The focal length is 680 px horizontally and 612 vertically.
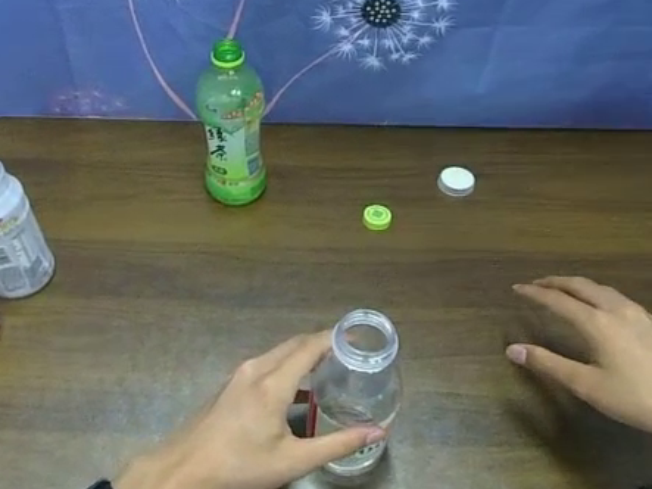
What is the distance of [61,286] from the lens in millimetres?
655

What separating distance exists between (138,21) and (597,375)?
0.556m

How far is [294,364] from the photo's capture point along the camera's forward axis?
465 mm

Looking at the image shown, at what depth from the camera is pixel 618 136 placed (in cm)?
84.9

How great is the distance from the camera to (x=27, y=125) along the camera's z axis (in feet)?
2.668

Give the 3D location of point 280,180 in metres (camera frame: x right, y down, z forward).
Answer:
(-0.054, -0.083, 0.785)

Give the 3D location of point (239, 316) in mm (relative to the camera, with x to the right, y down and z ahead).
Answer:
(-82, 72, 646)

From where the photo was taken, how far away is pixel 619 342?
19.37 inches

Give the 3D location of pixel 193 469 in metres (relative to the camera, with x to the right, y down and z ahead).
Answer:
(-0.084, 0.151, 0.441)

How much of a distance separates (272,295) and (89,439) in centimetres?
20.8

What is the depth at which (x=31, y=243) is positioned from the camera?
599mm

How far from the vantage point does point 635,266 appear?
720mm

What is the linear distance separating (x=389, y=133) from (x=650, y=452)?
443mm

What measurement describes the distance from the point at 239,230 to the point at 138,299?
0.132 metres

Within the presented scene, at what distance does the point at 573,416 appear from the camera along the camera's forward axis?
61.8 cm

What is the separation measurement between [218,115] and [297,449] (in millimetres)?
336

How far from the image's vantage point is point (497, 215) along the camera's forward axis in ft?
2.467
